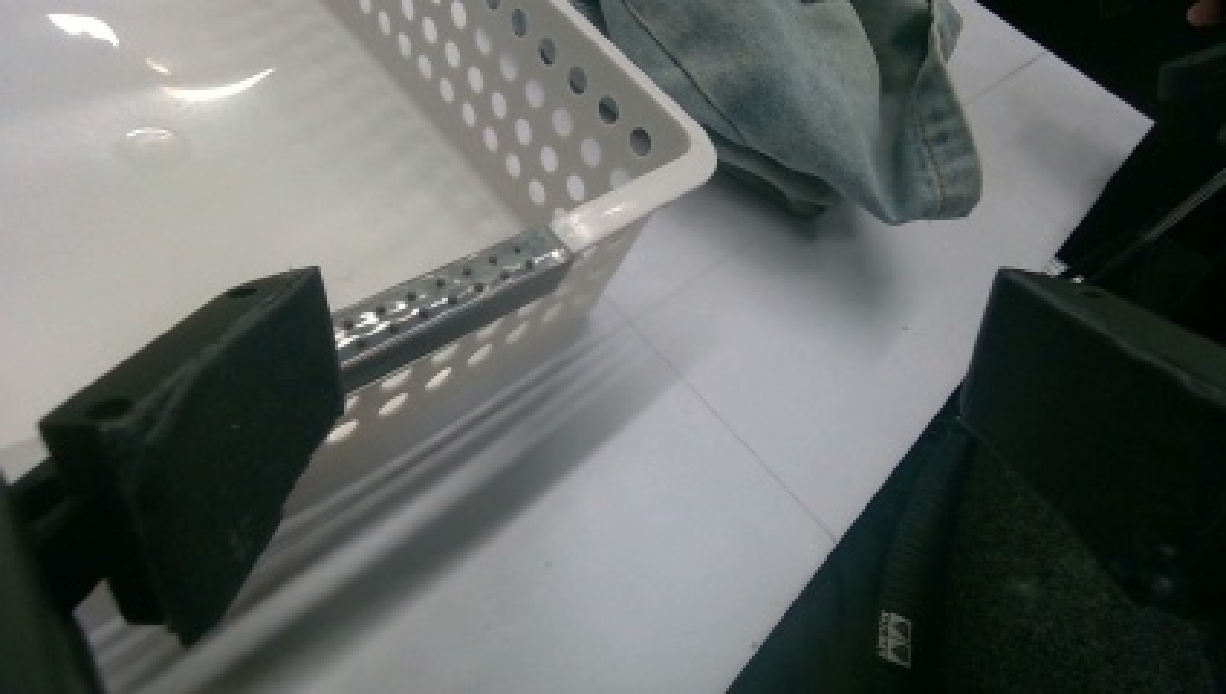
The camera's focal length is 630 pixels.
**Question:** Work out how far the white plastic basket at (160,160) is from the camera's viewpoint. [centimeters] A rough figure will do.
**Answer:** Approx. 21 centimetres.

